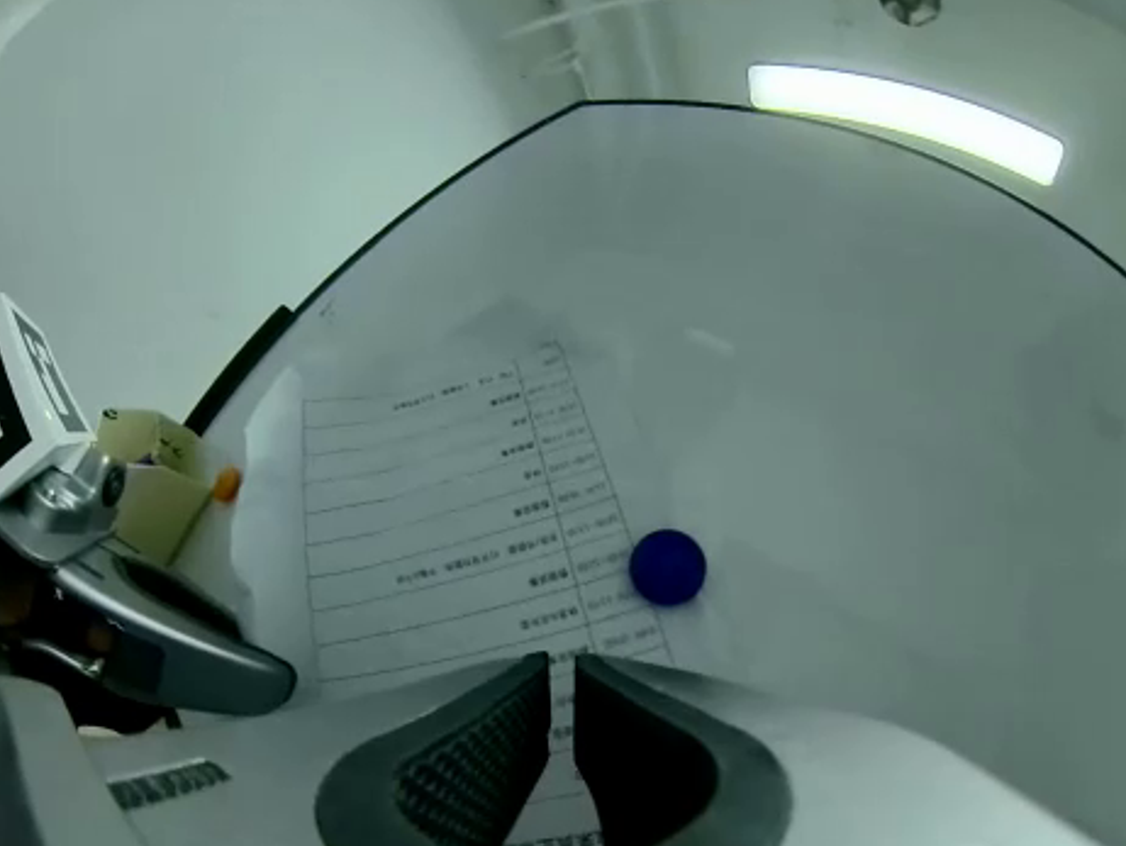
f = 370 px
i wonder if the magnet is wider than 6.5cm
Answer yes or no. No
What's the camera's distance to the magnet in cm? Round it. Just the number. 13
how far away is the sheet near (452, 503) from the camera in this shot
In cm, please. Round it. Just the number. 17
